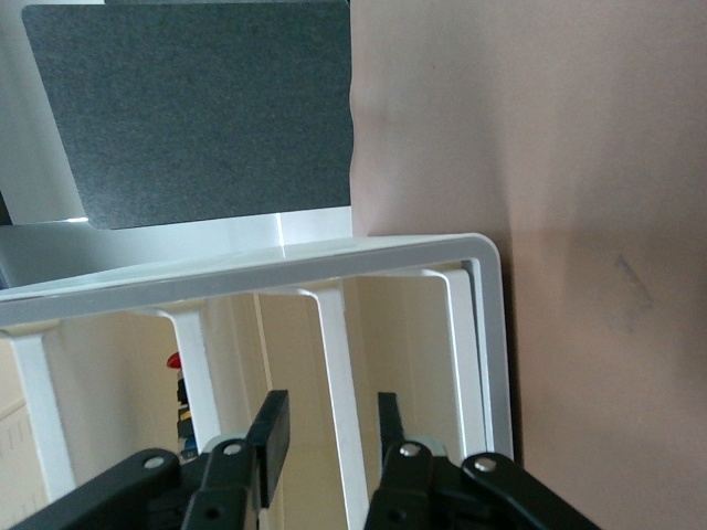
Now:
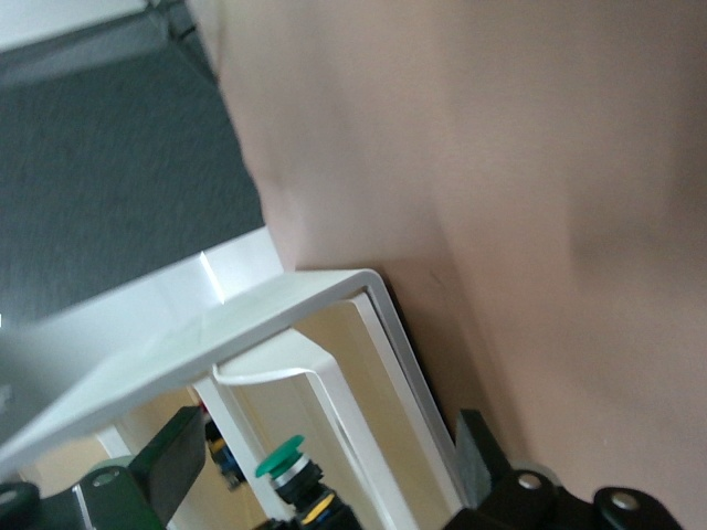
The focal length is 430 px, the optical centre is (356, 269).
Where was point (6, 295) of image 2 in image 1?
[96, 195]
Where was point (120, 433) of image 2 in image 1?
[48, 349]
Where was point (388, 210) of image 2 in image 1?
[568, 133]
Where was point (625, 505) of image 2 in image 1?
on the gripper
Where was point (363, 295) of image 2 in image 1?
[462, 273]
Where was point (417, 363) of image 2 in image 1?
[508, 404]
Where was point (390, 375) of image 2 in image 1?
[461, 408]
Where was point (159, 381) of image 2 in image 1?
[122, 292]
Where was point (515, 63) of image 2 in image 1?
out of view
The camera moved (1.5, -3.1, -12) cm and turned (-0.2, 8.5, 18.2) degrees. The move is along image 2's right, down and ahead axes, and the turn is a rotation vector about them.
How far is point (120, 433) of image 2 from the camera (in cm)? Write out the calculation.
Match in image 1: (48, 349)
Lens distortion: small
With the camera's turn undone = (48, 349) rotated by (0.2, -8.5, -18.2) degrees = (-11, 472)
Disparity in x = -11 - 120 = -131 px
Pixels from centre = -11 - 356 = -367 px
Depth = (focal length · move right - pixels from centre · move ahead) / disparity = (430 · 1.5 - (-367) · (-12)) / (-131) = (645 - 4404) / (-131) = -3759 / (-131) = 28.7 cm
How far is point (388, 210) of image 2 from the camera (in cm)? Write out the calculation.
Match in image 1: (568, 133)
Lens distortion: small
With the camera's turn undone = (568, 133) rotated by (0.2, -8.5, -18.2) degrees = (445, 92)
Disparity in y = 92 - 210 = -118 px
Pixels from centre = 92 - 269 = -177 px
Depth = (focal length · move down - pixels from centre · move ahead) / disparity = (430 · (-3.1) - (-177) · (-12)) / (-118) = (-1333 - 2124) / (-118) = -3457 / (-118) = 29.3 cm
